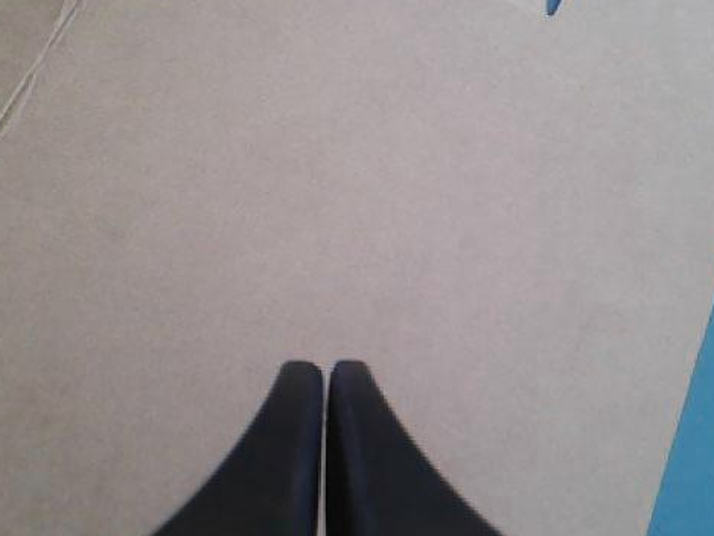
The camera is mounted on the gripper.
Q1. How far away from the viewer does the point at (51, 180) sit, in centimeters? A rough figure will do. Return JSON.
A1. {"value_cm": 28}

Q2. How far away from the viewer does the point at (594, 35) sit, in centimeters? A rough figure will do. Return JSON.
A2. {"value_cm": 33}

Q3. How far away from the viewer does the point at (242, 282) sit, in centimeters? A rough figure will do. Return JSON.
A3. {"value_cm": 28}

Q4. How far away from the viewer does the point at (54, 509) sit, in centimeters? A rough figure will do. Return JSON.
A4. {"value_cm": 26}

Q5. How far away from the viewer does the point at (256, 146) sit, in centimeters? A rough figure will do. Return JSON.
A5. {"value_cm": 30}

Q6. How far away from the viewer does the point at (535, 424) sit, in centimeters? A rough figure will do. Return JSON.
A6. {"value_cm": 28}

